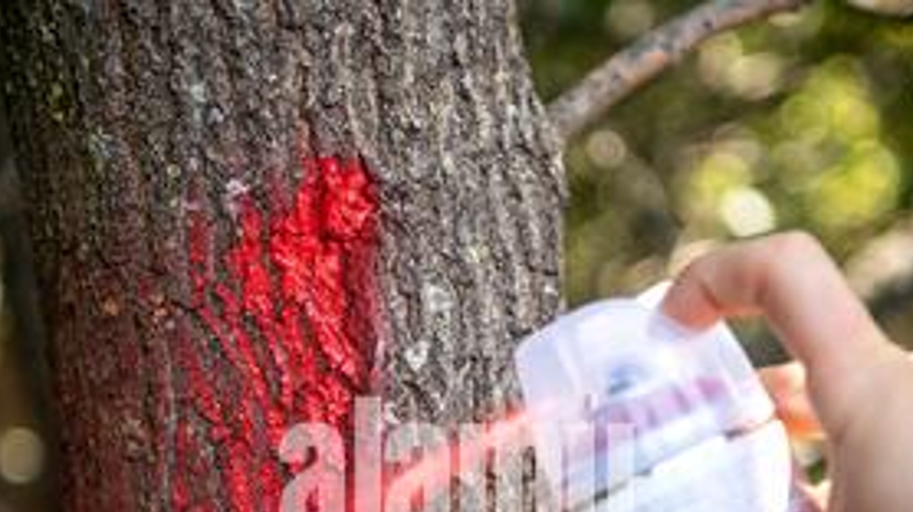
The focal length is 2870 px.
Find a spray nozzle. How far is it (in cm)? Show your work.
Location: (628, 392)
Endpoints: (527, 411), (753, 369)
Size in the image = sqrt((753 - 527)^2 + (411 - 369)^2) = 230 px
True size: about 6.4 cm
Depth = focal length * true size / size in the image = 2870 * 6.4 / 230 = 79.9 cm
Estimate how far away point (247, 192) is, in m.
0.824
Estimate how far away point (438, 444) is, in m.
0.836
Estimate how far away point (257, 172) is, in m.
0.824
